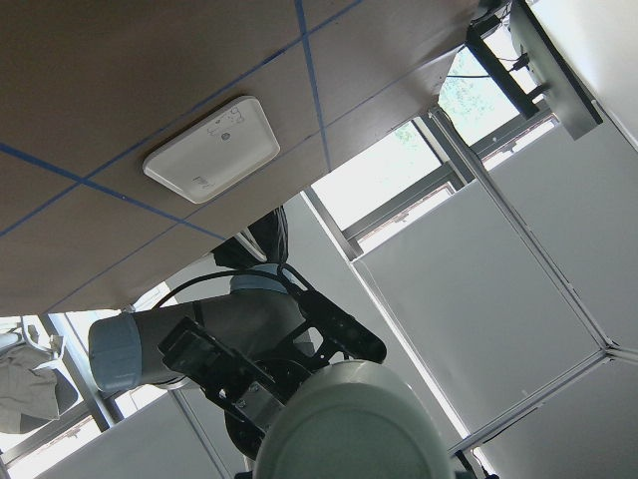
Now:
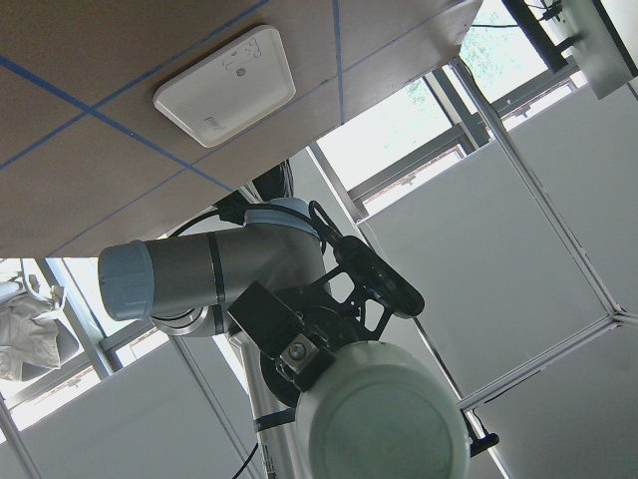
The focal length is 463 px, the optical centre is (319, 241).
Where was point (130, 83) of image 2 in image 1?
[120, 154]
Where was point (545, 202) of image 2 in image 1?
[530, 239]
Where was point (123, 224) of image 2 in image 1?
[118, 277]
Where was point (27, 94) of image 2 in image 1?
[23, 171]
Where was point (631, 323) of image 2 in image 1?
[624, 357]
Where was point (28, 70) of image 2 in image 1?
[24, 151]
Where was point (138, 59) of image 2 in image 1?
[127, 134]
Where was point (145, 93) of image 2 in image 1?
[134, 161]
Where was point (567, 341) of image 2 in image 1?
[561, 377]
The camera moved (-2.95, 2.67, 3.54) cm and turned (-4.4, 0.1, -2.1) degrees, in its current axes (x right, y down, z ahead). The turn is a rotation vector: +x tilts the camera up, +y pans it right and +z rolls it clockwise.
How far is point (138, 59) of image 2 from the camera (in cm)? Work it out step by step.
In image 1: (127, 134)
Lens distortion: small
With the camera's turn undone = (127, 134) rotated by (4.4, -0.1, 2.1) degrees = (127, 88)
Shift in y = 88 − 59 = 29 px
Pixels from centre = 88 − 241 = -153 px
Depth = (focal length × move down − pixels from centre × move ahead) ÷ shift = (463 × 2.67 − (-153) × 3.54) ÷ 29 = (1236.21 − (-541.62)) ÷ 29 = 1777.83 ÷ 29 = 61.3 cm
